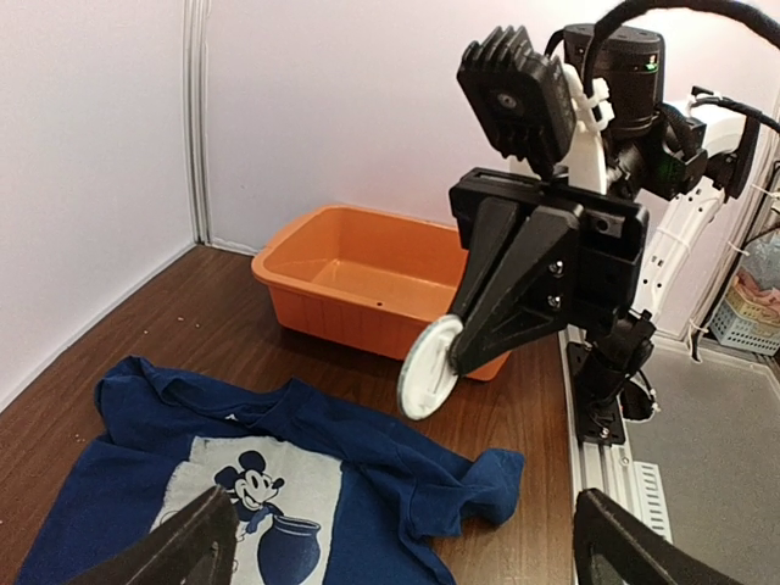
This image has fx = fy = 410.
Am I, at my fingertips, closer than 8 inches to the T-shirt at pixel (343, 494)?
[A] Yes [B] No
B
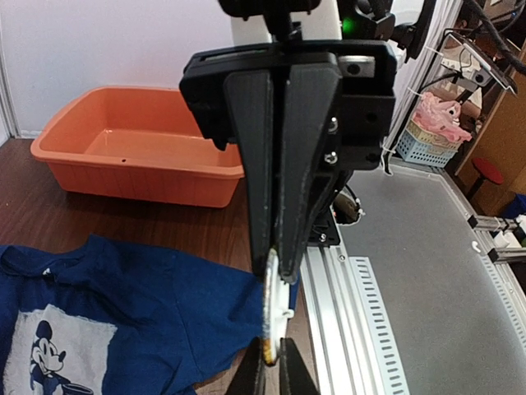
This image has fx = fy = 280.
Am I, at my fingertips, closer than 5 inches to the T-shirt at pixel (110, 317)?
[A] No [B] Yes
A
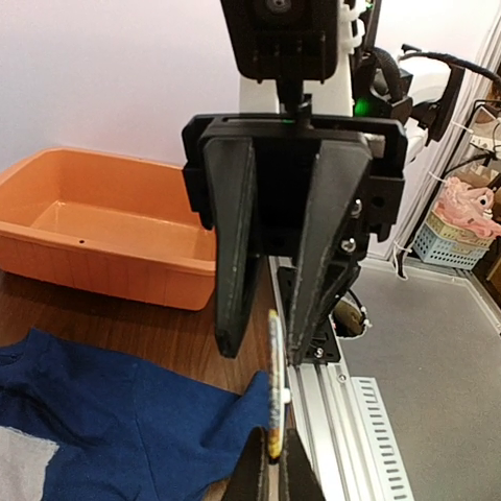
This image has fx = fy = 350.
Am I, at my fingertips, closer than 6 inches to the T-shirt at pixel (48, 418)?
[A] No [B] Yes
A
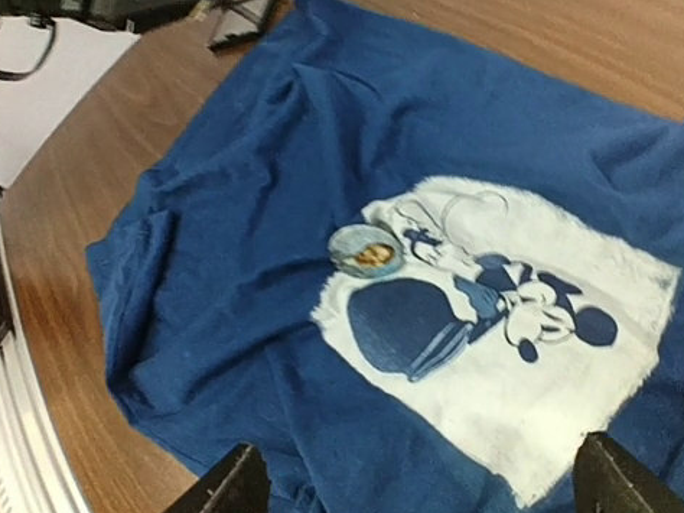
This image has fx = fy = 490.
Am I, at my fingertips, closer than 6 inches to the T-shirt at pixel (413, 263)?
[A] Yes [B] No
B
